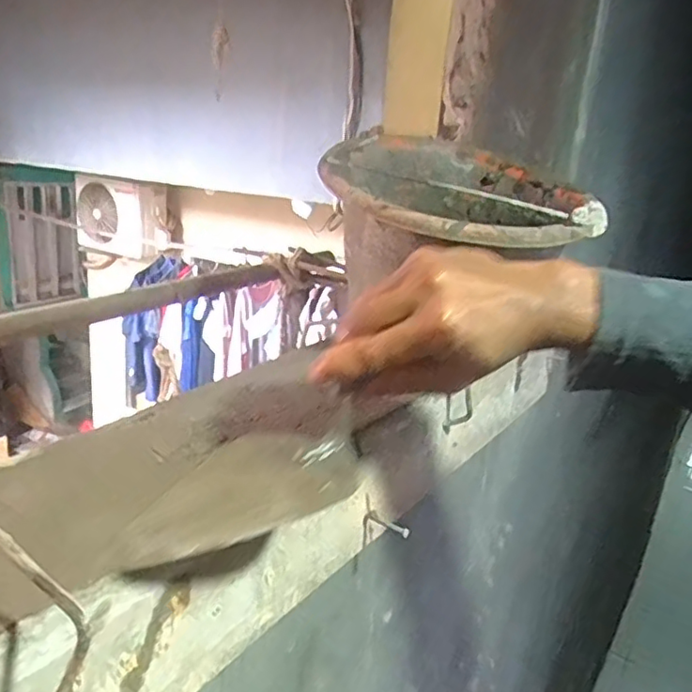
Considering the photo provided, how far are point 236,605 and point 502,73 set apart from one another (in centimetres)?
57.5

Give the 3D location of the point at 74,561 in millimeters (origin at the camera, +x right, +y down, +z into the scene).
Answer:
(-125, 99, 285)

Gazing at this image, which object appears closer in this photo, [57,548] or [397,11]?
[57,548]

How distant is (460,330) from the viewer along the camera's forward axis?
12.95 inches

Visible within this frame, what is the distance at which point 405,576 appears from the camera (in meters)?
0.600

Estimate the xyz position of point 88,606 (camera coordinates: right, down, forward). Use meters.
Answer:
(-0.114, 0.115, 0.274)

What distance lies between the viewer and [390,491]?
1.667ft

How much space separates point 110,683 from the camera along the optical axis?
0.298 m

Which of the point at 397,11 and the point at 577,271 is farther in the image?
the point at 397,11

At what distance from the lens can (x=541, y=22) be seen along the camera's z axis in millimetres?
657

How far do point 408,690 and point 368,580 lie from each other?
0.836ft

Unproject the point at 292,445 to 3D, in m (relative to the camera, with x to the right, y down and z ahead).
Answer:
(-0.032, 0.059, 0.365)

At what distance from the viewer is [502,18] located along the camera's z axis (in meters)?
0.660

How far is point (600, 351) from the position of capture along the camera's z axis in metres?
0.364

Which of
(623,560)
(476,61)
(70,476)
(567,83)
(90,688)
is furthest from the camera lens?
(623,560)

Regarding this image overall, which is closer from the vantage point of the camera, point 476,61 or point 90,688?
point 90,688

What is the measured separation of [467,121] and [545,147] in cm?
10.1

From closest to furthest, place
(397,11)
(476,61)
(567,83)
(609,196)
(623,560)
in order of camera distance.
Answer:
(567,83) → (476,61) → (609,196) → (623,560) → (397,11)

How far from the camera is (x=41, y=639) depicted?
260mm

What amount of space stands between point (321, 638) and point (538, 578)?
99.1 centimetres

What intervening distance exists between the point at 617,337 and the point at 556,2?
0.414 metres

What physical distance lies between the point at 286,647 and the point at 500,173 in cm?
49.9

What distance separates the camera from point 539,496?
1211 mm
